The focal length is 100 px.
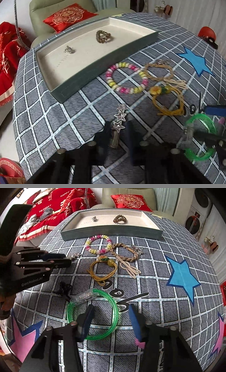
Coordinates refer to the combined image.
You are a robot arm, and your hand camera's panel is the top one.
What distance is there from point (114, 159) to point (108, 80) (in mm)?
117

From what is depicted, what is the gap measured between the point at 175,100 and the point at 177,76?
60 mm

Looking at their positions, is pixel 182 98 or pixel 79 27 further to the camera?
pixel 79 27

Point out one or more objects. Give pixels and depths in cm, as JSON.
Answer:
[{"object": "silver star hair clip", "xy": [119, 120], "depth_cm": 13.0}]

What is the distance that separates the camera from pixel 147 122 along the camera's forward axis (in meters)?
0.127

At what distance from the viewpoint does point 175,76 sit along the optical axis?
0.171m

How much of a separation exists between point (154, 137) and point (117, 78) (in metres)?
0.111

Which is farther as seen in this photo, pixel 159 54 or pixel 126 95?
pixel 159 54

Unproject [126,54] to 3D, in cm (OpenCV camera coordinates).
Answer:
(2.8, -7.6, 19.7)

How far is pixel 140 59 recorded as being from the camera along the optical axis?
199mm

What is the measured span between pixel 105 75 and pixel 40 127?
5.78 inches

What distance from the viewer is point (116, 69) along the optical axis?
18.4 centimetres

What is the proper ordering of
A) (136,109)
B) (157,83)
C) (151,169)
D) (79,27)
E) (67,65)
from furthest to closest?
(79,27) → (67,65) → (157,83) → (136,109) → (151,169)

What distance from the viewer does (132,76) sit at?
6.84 inches

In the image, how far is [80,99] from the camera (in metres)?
0.154

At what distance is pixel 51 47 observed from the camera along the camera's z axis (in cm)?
25.0

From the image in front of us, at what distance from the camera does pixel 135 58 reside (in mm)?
202

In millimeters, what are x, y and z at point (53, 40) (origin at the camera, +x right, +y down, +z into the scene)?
(-181, -157, 241)
